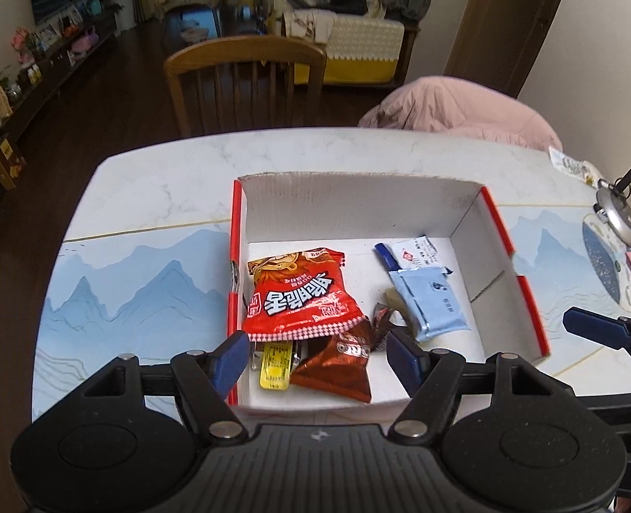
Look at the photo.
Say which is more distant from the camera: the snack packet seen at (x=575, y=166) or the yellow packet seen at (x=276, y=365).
That's the snack packet.
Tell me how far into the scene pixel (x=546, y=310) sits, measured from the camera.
It's about 36.6 centimeters away.
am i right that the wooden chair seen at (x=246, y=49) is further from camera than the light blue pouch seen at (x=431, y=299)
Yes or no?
Yes
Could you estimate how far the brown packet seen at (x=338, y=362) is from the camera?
It's roughly 26.0 centimeters from the lens.
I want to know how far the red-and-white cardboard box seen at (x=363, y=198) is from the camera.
That's 33.7 centimeters.
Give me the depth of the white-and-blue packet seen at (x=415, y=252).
Approximately 37.1 centimeters.
